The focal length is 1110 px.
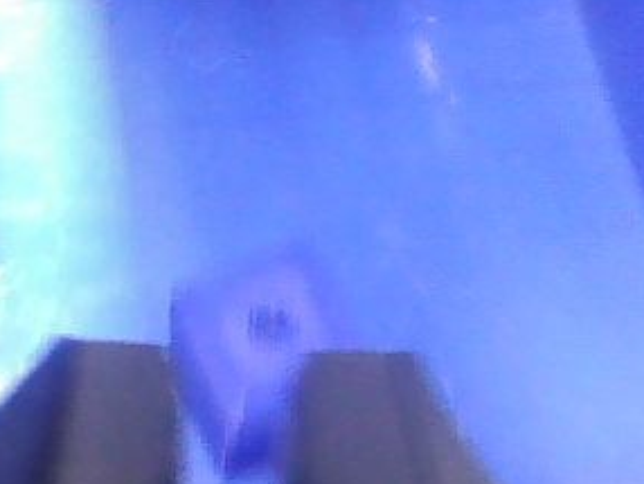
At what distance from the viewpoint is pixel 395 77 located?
1.408 ft

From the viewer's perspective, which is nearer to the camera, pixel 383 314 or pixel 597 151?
pixel 383 314

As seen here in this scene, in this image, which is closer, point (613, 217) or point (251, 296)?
point (251, 296)

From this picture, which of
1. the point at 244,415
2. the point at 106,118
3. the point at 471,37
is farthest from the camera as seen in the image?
the point at 471,37

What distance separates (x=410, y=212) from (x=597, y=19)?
0.354ft

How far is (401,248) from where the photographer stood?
0.402 metres

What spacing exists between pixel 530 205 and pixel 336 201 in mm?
70

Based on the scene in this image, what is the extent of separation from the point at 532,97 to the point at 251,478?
0.181 meters

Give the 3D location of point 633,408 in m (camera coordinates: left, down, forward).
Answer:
(-0.102, 0.055, 0.390)

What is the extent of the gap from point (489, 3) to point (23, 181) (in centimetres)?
19.6

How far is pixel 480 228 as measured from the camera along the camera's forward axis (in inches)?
16.08

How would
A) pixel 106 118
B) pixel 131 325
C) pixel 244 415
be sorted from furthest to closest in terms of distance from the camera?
pixel 106 118 > pixel 131 325 > pixel 244 415

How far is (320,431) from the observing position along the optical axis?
0.328 feet

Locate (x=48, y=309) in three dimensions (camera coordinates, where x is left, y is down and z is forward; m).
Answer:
(0.093, 0.023, 0.375)

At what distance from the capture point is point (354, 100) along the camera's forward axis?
0.423 m

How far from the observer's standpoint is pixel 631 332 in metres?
0.400

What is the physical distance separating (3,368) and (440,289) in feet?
0.499

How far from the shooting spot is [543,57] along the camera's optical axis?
1.442 ft

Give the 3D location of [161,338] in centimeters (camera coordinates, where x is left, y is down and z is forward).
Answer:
(5.5, 3.3, 38.0)

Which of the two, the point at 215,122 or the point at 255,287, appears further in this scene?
the point at 215,122

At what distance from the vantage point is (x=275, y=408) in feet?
1.034

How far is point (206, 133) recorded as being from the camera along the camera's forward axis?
410mm

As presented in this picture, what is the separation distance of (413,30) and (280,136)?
72 mm
